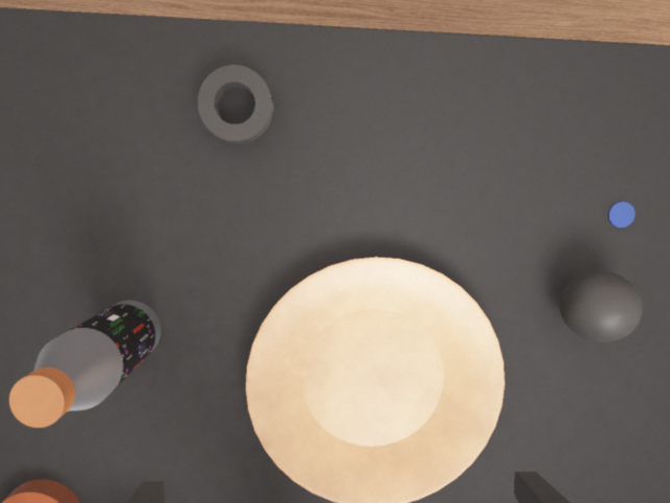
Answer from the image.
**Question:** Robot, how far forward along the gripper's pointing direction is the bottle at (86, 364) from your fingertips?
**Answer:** Around 163mm to go.

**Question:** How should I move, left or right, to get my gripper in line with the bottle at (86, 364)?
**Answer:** Left, judging by the image.

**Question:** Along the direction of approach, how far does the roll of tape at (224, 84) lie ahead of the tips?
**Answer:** Around 266mm forward.

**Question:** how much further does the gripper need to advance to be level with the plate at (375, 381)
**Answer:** I'd say 274mm.

